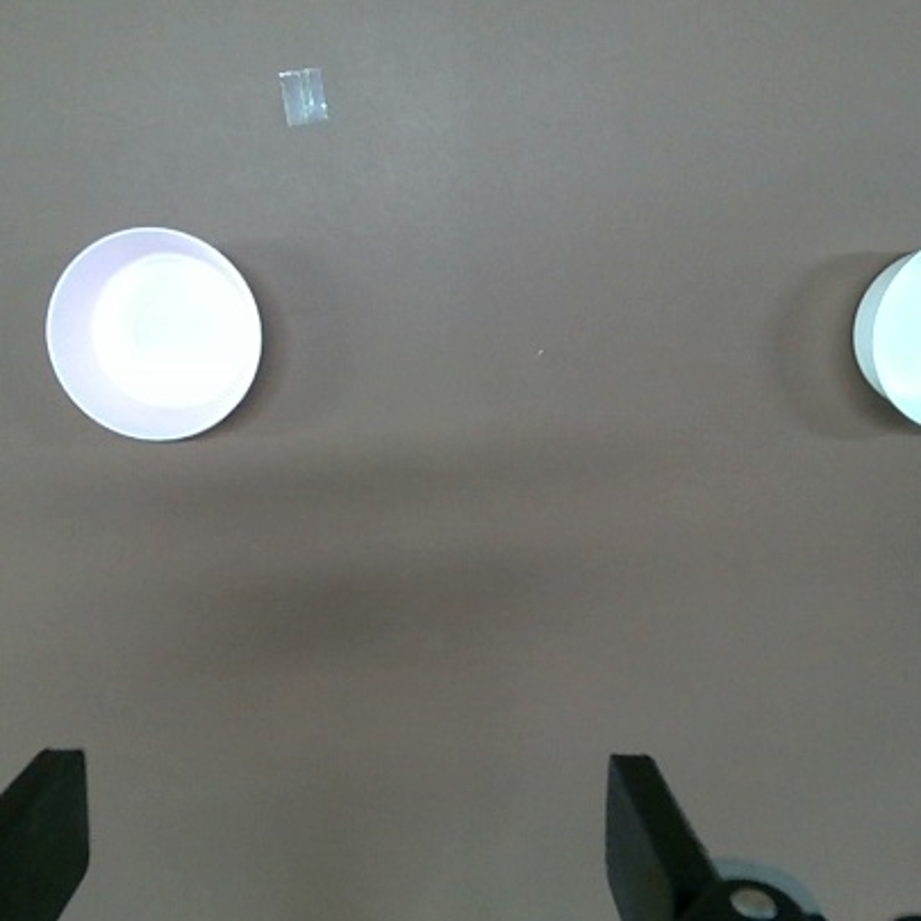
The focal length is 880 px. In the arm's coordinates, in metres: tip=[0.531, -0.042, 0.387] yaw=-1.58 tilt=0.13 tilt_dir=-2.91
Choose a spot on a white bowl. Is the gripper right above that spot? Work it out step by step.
White bowl: pixel (155, 335)
Spot straight below the gripper: (370, 401)
Gap right in the image: about -0.129 m
Gap up in the image: about 0.046 m
Image right, in the arm's axes = (cos(yaw), sin(yaw)) = (cos(-1.58), sin(-1.58)) = (-0.009, -1.000)
Image up, in the arm's axes = (-sin(yaw), cos(yaw)) = (1.000, -0.009)
Move = gap right * image right + gap up * image up = -0.129 * (-0.009, -1.000) + 0.046 * (1.000, -0.009) = (0.047, 0.129) m
New position = tip + move = (0.531, -0.042) + (0.047, 0.129) = (0.578, 0.087) m
Distance to move = sqrt(0.047^2 + 0.129^2) = 0.137 m
Lined up (within 0.02 m)? 0.137 >= 0.02, so no
